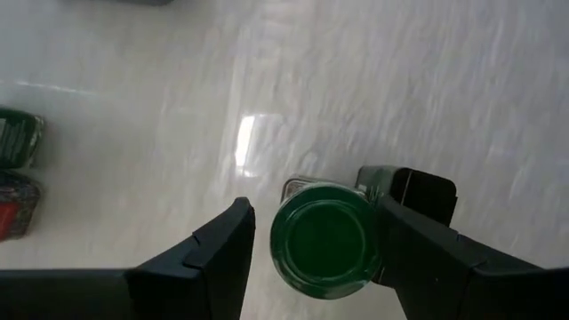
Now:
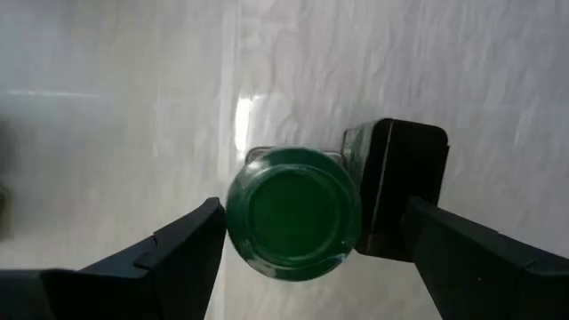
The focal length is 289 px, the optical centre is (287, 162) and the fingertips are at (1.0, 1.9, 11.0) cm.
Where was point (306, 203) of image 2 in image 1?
[339, 234]
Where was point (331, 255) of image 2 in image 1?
[355, 280]
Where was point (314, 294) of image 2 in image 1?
[317, 316]
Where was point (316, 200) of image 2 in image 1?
[347, 232]
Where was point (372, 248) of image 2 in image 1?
[382, 278]
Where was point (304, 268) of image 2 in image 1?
[332, 288]
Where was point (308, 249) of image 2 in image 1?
[338, 272]
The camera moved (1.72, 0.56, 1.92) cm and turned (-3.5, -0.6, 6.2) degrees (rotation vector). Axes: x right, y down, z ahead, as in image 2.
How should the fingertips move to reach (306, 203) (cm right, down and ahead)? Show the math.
In image 1: (339, 234)
Lens distortion: small
With the camera's turn undone = (339, 234) rotated by (3.5, 0.6, -6.2) degrees = (348, 210)
Parallax in x = 348 - 306 = 42 px
Pixels from centre = 348 - 287 = 61 px
Depth = (focal length · move right - pixels from centre · move ahead) / parallax = (289 · 1.72 - 61 · 1.92) / 42 = (497.08 - 117.12) / 42 = 379.96 / 42 = 9.0 cm
Right of the camera = (x - centre x) · depth / focal length = (306 - 287) · 9.0 / 289 = 0.6 cm
Down from the camera = (y - centre y) · depth / focal length = (203 - 162) · 9.0 / 289 = 1.3 cm
Offset = (right, down, depth) - fingertips = (0.6, 1.3, 9.0) - (1.0, 1.9, 11.0) = (-0.4, -0.6, -2.0) cm
Is that point where the fingertips would close? maybe
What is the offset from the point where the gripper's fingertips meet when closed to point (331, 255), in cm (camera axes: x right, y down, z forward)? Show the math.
In image 1: (355, 280)
Lens distortion: small
With the camera's turn undone = (355, 280) rotated by (3.5, 0.6, -6.2) degrees = (368, 252)
Parallax in x = 368 - 331 = 37 px
Pixels from centre = 368 - 287 = 81 px
Depth = (focal length · move right - pixels from centre · move ahead) / parallax = (289 · 1.72 - 81 · 1.92) / 37 = (497.08 - 155.52) / 37 = 341.56 / 37 = 9.2 cm
Right of the camera = (x - centre x) · depth / focal length = (331 - 287) · 9.2 / 289 = 1.4 cm
Down from the camera = (y - centre y) · depth / focal length = (255 - 162) · 9.2 / 289 = 3.0 cm
Offset = (right, down, depth) - fingertips = (1.4, 3.0, 9.2) - (1.0, 1.9, 11.0) = (0.4, 1.1, -1.8) cm
Is that point where the fingertips would close? yes
